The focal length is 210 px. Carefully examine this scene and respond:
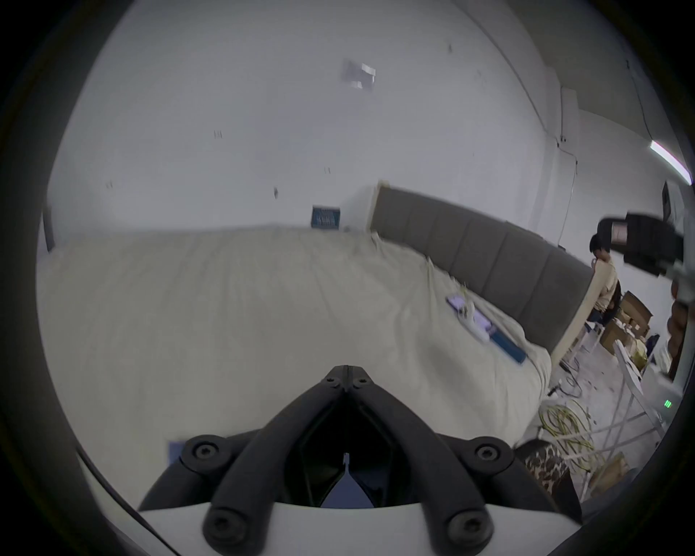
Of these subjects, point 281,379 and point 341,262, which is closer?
point 281,379

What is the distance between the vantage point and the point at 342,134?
0.977m

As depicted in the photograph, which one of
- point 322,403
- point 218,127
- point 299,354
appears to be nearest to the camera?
point 322,403

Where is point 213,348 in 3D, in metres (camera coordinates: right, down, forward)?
(-0.235, 0.121, 0.297)

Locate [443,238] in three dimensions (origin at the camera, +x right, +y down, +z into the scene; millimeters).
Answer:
(392, -167, 771)

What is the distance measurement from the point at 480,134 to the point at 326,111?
1573 mm

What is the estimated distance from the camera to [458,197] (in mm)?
1651

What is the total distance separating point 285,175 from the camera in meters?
0.961

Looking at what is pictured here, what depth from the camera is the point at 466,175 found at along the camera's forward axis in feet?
5.121

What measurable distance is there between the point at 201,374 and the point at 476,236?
85.8 cm

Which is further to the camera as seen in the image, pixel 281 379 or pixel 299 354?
pixel 299 354

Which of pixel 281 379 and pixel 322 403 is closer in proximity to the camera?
pixel 322 403

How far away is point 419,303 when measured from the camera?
0.575m

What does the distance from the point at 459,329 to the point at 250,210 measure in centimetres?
106.8

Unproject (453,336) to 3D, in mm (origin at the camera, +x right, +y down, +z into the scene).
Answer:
(275, 150, 478)

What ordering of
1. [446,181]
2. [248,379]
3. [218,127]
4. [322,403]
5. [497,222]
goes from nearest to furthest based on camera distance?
[322,403] < [248,379] < [497,222] < [218,127] < [446,181]

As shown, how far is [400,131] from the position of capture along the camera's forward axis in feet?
3.616

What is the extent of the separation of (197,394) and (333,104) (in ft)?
4.267

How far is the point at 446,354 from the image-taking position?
1.367ft

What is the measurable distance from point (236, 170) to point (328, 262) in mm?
697

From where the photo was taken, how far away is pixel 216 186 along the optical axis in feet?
2.685

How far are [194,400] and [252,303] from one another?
25.5 centimetres

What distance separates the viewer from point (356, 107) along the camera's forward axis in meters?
0.911
